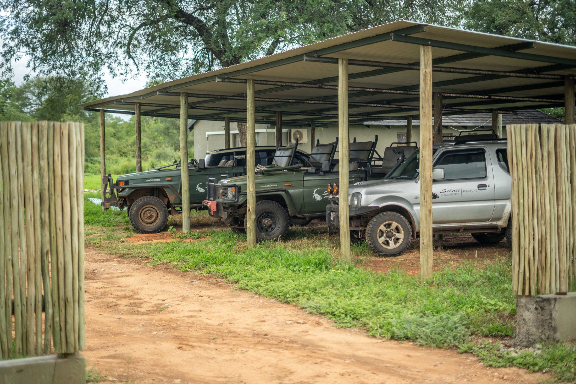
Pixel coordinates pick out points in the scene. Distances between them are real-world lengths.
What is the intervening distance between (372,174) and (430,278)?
15.9 feet

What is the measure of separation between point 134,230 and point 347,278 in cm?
812

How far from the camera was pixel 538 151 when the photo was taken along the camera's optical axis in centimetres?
507

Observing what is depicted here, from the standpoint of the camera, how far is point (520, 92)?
525 inches

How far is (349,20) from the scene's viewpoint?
20.5 metres

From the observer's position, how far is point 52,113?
78.0 feet

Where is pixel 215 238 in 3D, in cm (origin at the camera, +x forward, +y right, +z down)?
(1230, -159, 101)

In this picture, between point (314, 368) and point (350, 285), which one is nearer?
point (314, 368)

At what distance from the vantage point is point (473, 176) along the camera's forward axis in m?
9.66

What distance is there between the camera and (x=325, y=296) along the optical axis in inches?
281

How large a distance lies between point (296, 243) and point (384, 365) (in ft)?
20.6

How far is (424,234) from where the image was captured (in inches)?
300

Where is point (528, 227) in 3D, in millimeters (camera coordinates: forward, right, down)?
(5070, 2168, 321)

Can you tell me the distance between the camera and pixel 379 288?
7.20 meters

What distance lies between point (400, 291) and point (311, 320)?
1.24 meters

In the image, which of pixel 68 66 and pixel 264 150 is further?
pixel 68 66

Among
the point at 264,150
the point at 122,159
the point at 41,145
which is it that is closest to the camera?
the point at 41,145

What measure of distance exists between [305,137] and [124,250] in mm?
12233

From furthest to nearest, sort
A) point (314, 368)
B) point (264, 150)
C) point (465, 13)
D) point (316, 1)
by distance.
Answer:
1. point (465, 13)
2. point (316, 1)
3. point (264, 150)
4. point (314, 368)

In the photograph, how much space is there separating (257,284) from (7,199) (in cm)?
469

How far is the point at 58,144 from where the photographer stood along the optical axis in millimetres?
3934

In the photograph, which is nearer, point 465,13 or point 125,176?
point 125,176

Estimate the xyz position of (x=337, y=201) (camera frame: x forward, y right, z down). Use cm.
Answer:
(1062, 93, 19)
